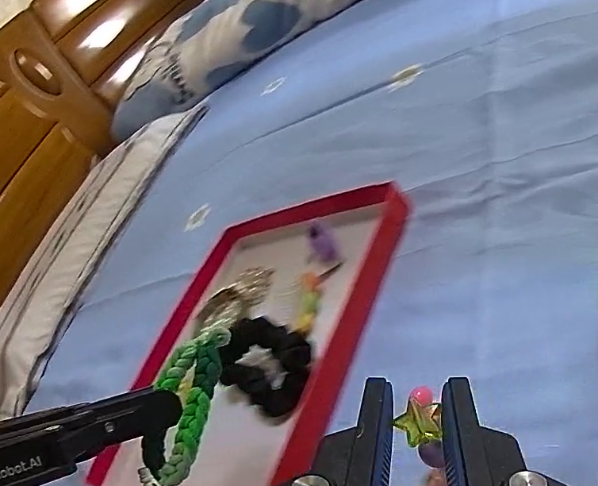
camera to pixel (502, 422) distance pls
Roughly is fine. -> About 20 centimeters.
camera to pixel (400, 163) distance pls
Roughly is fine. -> About 42 centimeters.
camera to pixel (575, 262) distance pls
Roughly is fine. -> About 24 centimeters.
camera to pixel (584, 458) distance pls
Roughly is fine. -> About 16 centimeters.
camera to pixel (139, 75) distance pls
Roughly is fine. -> About 117 centimeters.
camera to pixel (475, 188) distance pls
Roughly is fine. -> About 33 centimeters.
